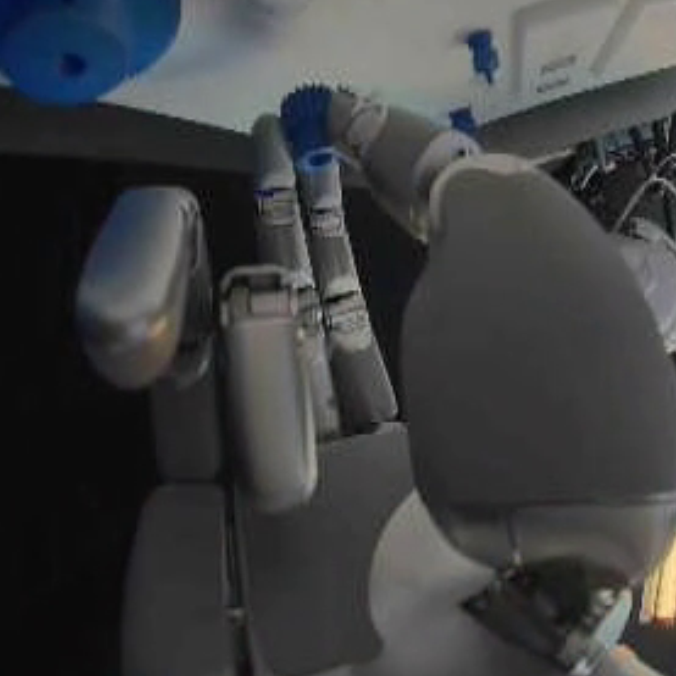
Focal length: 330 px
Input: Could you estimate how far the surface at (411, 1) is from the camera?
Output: Maybe 94 mm.
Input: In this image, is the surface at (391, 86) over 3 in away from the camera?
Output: Yes.
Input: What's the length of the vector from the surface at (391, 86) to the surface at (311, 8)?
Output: Roughly 88 mm.
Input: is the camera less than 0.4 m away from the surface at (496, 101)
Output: Yes.
